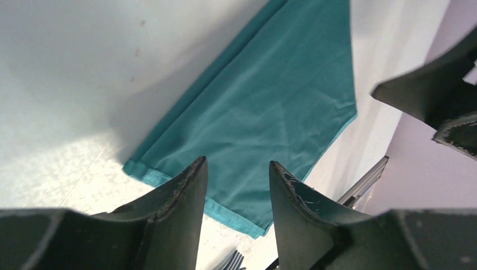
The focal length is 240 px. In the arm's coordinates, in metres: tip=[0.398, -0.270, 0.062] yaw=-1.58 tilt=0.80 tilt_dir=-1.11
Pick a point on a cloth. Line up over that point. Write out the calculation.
Cloth: at (265, 109)
Going straight down, the gripper lands at: (195, 136)
Gap right in the picture ≈ 0.076 m
Gap up in the picture ≈ -0.003 m
Picture right, in the arm's axes = (cos(yaw), sin(yaw)) = (cos(-1.58), sin(-1.58)) = (-0.009, -1.000)
Picture up, in the arm's axes = (-sin(yaw), cos(yaw)) = (1.000, -0.009)
Move = gap right · picture right + gap up · picture up = 0.076 · (-0.009, -1.000) + (-0.003) · (1.000, -0.009) = (-0.004, -0.076) m
Goal = tip + move = (0.398, -0.270) + (-0.004, -0.076) = (0.394, -0.346) m
Length of the move = √((-0.004)² + (-0.076)²) = 0.076 m
Lined up already (within 0.02 m)? 0.076 ≥ 0.02, so no
